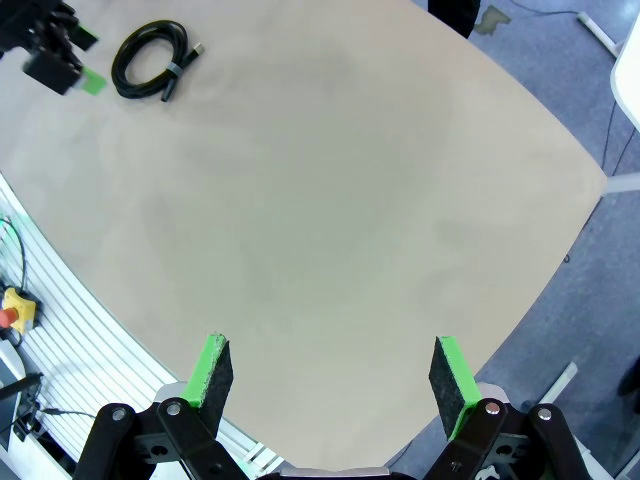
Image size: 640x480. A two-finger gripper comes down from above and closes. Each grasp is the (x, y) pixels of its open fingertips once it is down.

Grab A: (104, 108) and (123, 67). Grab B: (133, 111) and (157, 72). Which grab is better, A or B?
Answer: B

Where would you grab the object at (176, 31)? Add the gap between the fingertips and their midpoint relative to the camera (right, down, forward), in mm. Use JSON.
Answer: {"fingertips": [[162, 49], [188, 21]], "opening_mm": 53, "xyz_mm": [-208, -304, 424]}

